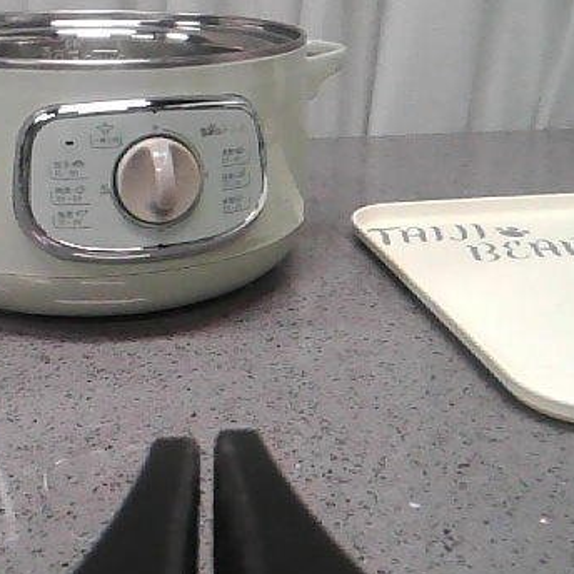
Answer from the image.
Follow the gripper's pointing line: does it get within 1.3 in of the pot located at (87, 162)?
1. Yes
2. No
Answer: 2.
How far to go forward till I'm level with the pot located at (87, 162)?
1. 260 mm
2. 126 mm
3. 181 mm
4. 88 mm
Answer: 1.
